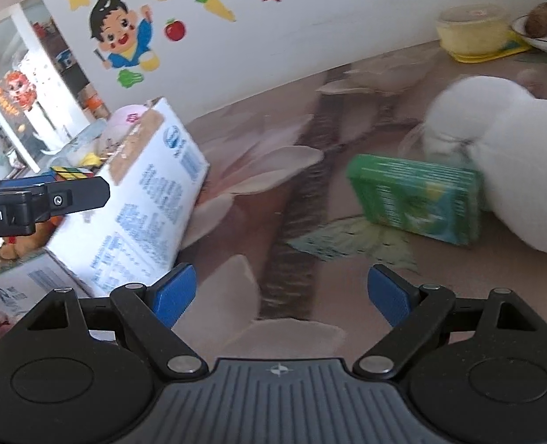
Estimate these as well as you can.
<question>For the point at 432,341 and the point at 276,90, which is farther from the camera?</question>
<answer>point at 276,90</answer>
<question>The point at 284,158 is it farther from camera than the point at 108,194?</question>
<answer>Yes</answer>
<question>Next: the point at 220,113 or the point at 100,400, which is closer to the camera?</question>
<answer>point at 100,400</answer>
